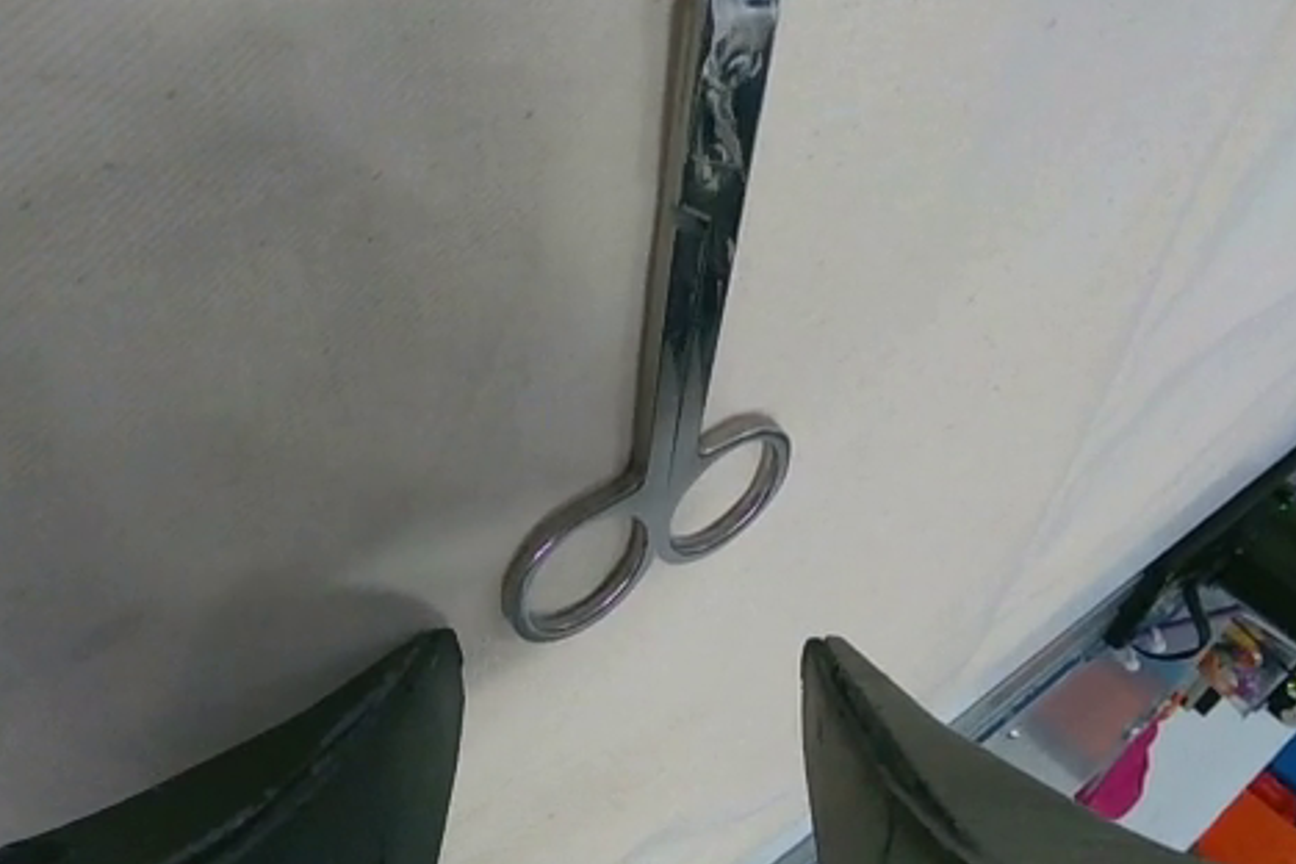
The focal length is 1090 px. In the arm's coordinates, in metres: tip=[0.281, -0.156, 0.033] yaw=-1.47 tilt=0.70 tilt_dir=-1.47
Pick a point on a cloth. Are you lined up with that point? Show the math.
Cloth: at (225, 173)
Where the gripper would land if it went straight down: (564, 578)
Gap right in the image ~ -0.027 m
Gap up in the image ~ 0.079 m
Image right, in the arm's axes = (cos(yaw), sin(yaw)) = (cos(-1.47), sin(-1.47)) = (0.101, -0.995)
Image up, in the arm's axes = (-sin(yaw), cos(yaw)) = (0.995, 0.101)
Move = gap right * image right + gap up * image up = -0.027 * (0.101, -0.995) + 0.079 * (0.995, 0.101) = (0.076, 0.035) m
Goal = tip + move = (0.281, -0.156) + (0.076, 0.035) = (0.357, -0.121) m
Distance to move = sqrt(0.076**2 + 0.035**2) = 0.084 m
Lined up (within 0.02 m)? 0.084 >= 0.02, so no
